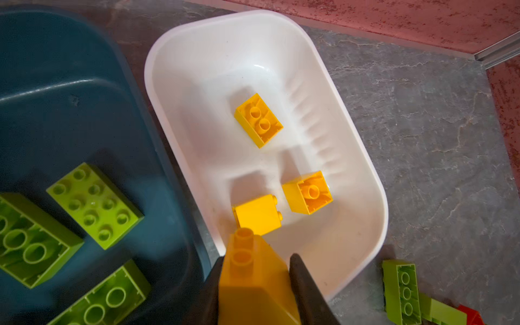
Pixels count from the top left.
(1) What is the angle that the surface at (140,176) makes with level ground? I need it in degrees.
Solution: 1
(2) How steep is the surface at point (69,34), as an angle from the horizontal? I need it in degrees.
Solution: 76
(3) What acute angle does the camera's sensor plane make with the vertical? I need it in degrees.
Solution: 71
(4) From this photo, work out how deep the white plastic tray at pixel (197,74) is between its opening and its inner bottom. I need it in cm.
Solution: 6
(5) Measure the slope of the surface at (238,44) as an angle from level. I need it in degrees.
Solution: 83
